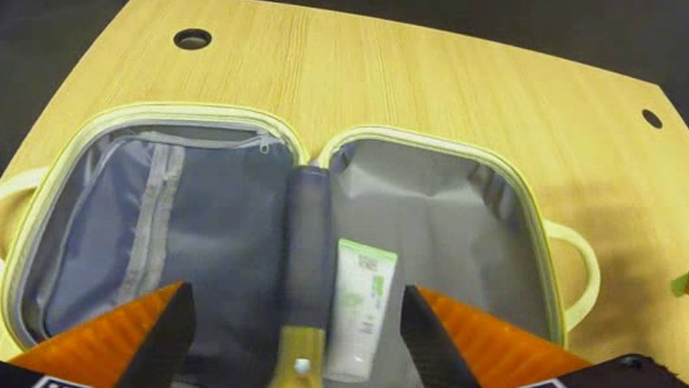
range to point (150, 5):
57.9 centimetres
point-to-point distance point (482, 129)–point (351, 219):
27.0 centimetres
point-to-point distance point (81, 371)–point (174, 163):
32.6 centimetres
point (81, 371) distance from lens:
8.2 centimetres
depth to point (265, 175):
39.2 centimetres
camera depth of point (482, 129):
56.6 centimetres
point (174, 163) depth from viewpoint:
37.9 centimetres
